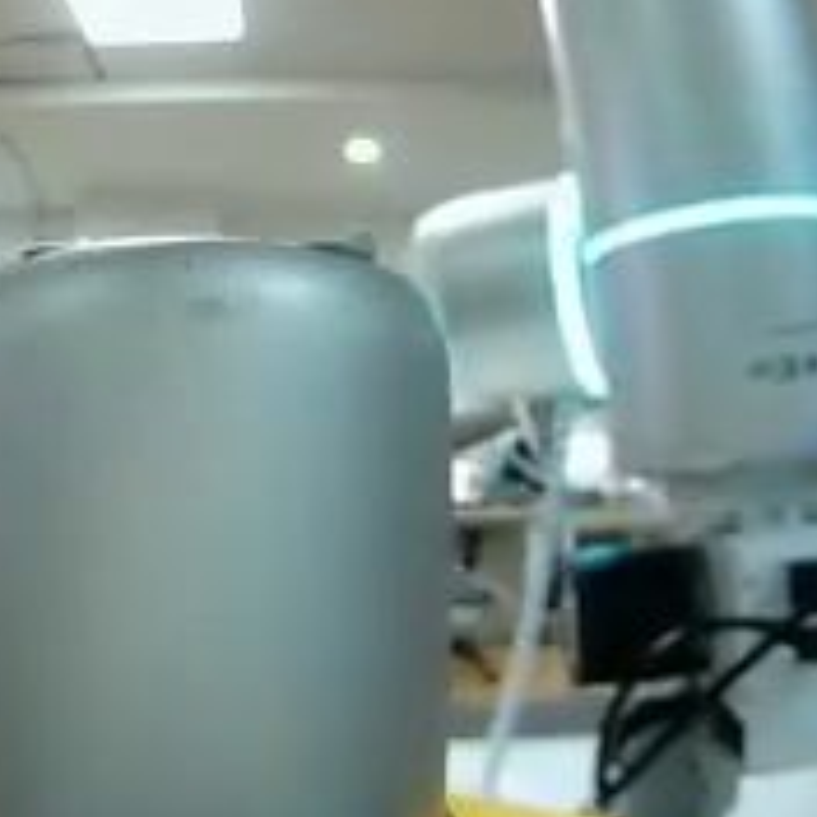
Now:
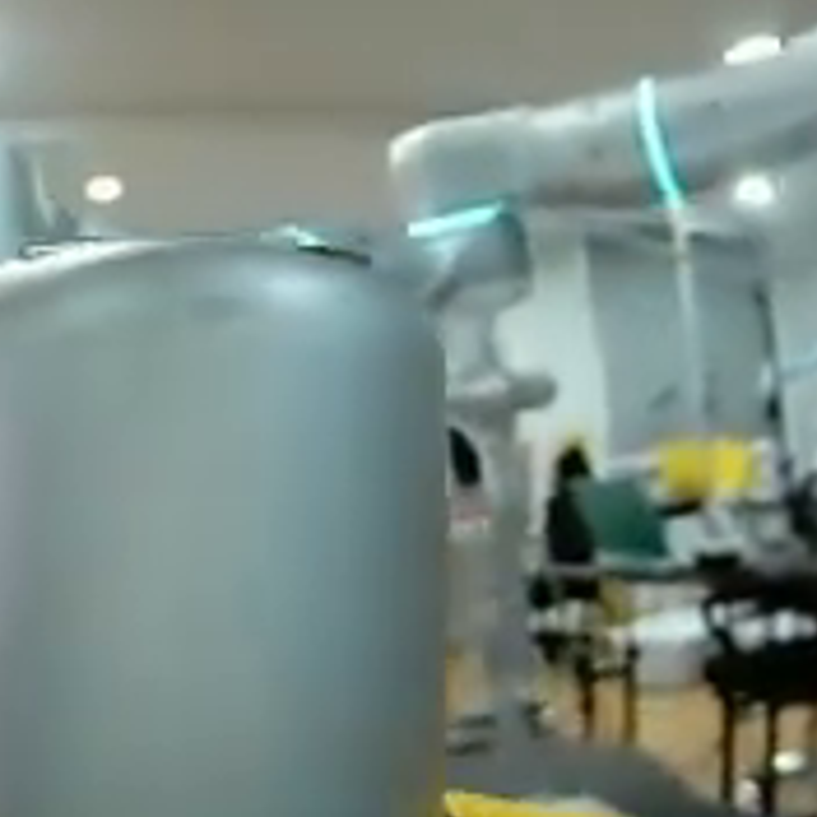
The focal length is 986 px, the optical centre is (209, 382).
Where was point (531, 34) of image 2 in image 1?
hidden
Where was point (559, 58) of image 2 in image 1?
hidden
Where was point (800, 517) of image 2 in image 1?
out of view
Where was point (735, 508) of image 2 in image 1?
out of view
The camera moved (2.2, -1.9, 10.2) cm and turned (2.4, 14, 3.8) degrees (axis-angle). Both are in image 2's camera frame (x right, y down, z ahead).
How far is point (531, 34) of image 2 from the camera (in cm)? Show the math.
Match in image 1: hidden, so can't triangulate
Estimated depth: about 348.8 cm
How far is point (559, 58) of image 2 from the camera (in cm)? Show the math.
Match in image 1: hidden, so can't triangulate
Estimated depth: about 370.0 cm
